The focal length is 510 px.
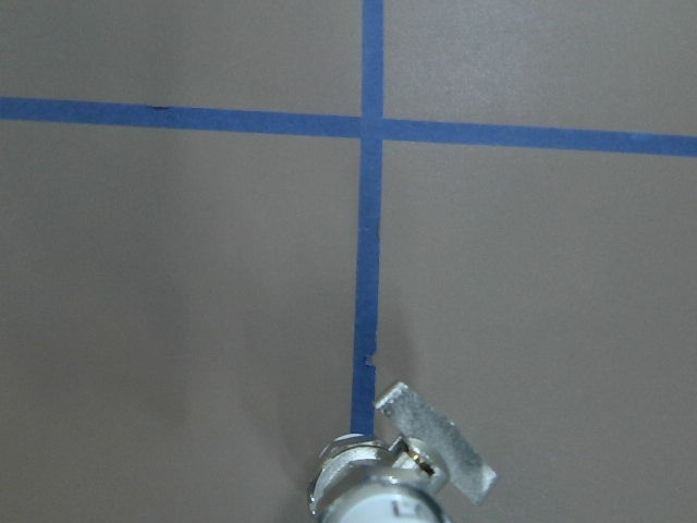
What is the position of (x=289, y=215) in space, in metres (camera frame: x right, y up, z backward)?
(-0.026, 0.021, -0.222)

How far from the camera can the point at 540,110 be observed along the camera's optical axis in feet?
0.769

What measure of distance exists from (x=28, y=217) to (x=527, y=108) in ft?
0.741

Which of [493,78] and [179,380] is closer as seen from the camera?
[179,380]

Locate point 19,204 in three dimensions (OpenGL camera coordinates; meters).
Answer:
(-0.140, 0.025, -0.215)

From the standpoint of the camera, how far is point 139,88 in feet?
0.731

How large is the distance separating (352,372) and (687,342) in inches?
6.03

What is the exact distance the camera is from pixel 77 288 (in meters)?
0.213

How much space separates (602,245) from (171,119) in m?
0.202

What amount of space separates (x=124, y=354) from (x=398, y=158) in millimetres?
145

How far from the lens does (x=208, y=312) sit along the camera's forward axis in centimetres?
21.6

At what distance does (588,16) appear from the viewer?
24.1 centimetres

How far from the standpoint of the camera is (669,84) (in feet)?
0.788

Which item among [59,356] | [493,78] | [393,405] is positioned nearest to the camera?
[393,405]

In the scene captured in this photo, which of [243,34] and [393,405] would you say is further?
[243,34]

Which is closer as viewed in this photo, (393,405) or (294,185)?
(393,405)

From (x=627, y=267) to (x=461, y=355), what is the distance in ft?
0.287

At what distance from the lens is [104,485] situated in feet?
0.676

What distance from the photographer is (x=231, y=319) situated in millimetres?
216

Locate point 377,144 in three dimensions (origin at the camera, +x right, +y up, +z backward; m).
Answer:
(0.013, 0.054, -0.228)

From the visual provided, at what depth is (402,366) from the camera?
21.9cm

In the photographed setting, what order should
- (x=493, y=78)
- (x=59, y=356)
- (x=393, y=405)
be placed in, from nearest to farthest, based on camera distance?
(x=393, y=405) → (x=59, y=356) → (x=493, y=78)

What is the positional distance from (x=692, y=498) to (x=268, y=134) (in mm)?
247
